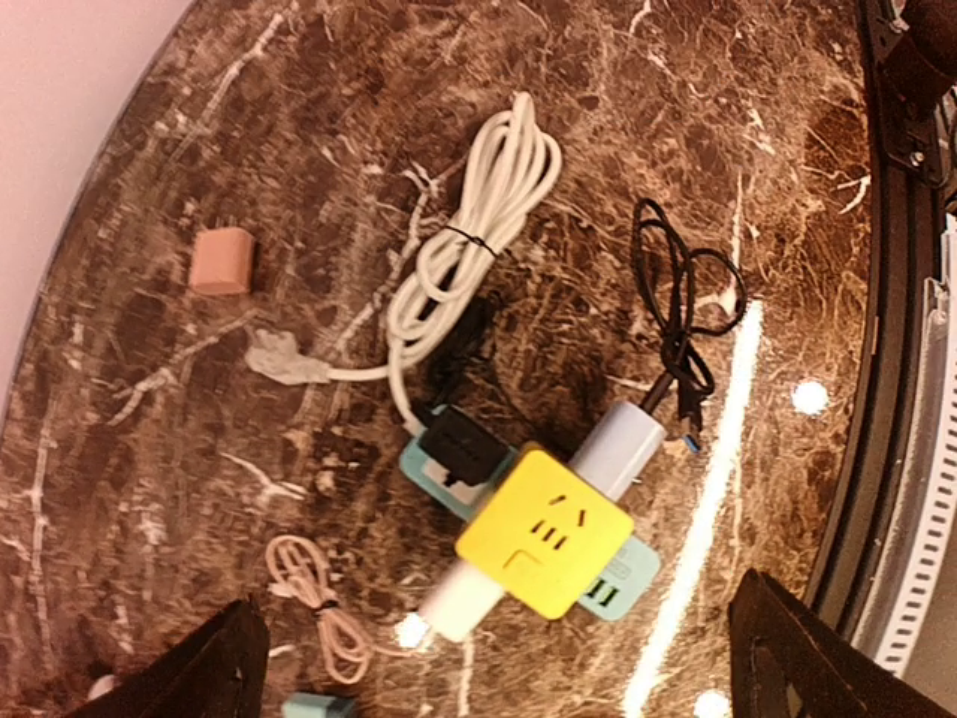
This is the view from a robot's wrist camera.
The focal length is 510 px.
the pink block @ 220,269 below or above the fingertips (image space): above
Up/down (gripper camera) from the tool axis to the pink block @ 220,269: up
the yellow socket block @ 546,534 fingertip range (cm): 12.6
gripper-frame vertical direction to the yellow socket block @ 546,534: down
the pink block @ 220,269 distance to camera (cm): 33.1
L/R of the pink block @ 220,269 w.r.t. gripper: left
